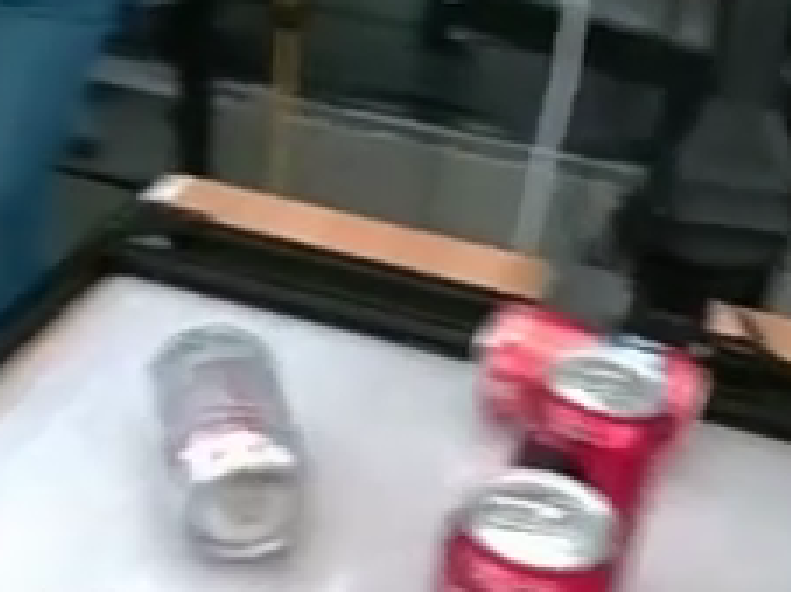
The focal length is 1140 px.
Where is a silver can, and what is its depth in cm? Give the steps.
Pixel: (218, 390)
Opposite edges: (168, 457), (297, 425)
Size in pixels = sqrt((297 - 168)^2 + (457 - 425)^2) = 133 px
True size ≈ 6.1 cm
Distance from the camera = focal length * true size / size in pixels = 1140 * 6.1 / 133 = 52.3 cm
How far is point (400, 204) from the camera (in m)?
2.861
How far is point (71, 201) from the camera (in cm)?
262.9
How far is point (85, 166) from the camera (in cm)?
282.5
